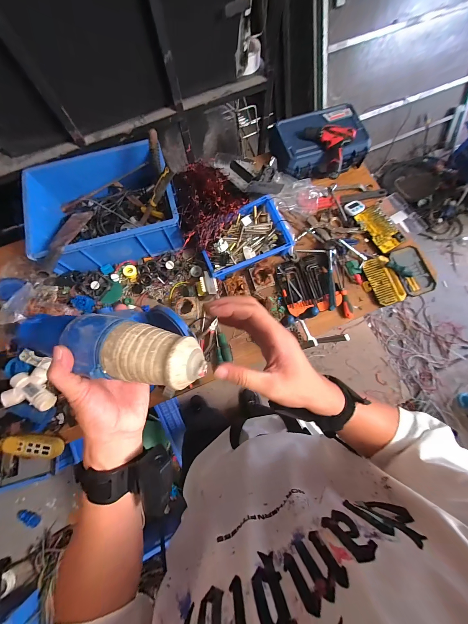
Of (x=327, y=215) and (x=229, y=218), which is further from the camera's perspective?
(x=327, y=215)

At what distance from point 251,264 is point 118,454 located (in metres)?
0.707

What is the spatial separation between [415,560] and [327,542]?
6.6 centimetres

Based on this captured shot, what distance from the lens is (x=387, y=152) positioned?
1.851m

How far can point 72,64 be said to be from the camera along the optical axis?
0.682 m

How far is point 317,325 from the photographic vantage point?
0.908m

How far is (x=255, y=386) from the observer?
22.0 centimetres

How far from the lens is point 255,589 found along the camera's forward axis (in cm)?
20.4

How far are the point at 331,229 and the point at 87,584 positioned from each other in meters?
1.064

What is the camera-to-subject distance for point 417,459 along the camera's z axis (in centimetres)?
28.1

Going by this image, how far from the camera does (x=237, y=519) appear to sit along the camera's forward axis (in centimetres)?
29.5

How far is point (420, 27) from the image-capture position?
4.643 feet

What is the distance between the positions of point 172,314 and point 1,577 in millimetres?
1930

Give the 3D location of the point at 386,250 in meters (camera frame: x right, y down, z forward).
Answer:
(0.586, -0.238, 0.906)

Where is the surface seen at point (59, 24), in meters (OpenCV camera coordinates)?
(-0.455, -0.750, 0.614)

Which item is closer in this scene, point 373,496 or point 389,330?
point 373,496

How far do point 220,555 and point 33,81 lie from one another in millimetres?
1134

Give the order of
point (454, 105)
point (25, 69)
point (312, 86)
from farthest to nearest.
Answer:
point (454, 105) → point (312, 86) → point (25, 69)

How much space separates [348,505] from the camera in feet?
0.843

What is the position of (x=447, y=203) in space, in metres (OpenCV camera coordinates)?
(1.653, -0.842, 1.824)

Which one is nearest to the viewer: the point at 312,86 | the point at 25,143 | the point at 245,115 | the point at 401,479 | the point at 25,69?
the point at 401,479

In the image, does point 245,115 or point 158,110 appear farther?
point 245,115

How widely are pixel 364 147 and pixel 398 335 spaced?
1.294m
